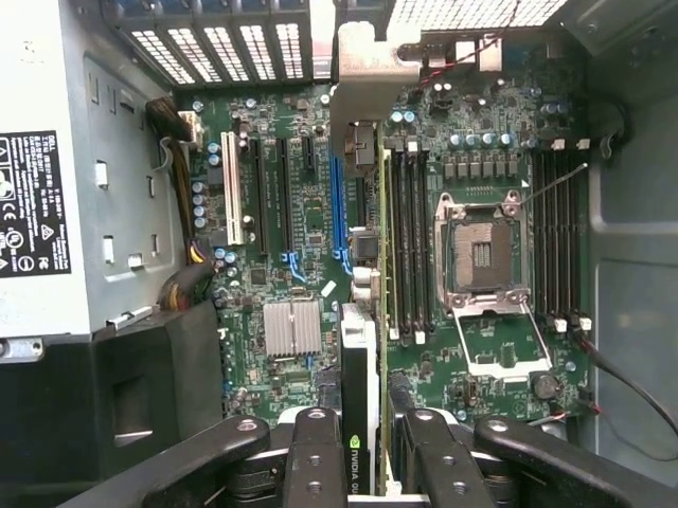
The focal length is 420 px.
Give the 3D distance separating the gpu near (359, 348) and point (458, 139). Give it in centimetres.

About 25.1 centimeters.

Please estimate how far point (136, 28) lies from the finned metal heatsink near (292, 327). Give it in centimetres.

About 22.4 centimeters.

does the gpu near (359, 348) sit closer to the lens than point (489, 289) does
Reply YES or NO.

YES.

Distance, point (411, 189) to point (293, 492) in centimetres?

About 28.6 centimeters.

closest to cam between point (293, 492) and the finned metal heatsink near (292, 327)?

Point (293, 492).

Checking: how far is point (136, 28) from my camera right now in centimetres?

About 22.6 centimeters.

